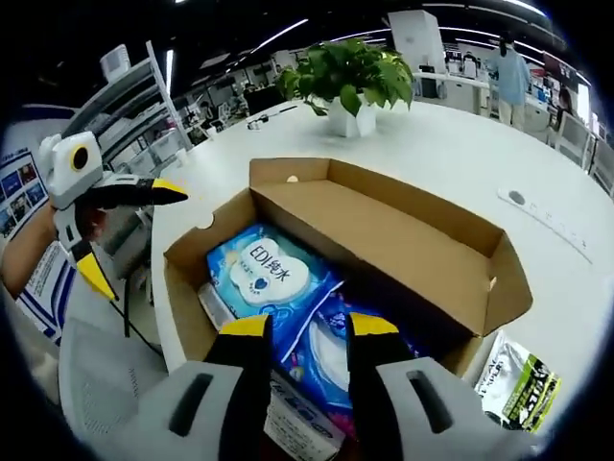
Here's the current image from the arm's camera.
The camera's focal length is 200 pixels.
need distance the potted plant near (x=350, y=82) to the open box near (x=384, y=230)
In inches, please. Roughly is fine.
15 in.
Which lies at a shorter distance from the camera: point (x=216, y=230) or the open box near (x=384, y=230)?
The open box near (x=384, y=230).
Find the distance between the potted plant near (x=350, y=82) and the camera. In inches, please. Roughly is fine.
15 in.
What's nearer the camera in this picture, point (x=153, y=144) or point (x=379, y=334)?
Point (x=379, y=334).
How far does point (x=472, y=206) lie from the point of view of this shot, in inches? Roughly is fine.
10 in.
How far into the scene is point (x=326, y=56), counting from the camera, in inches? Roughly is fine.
13 in.
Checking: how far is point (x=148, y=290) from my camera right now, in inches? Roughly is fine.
51 in.
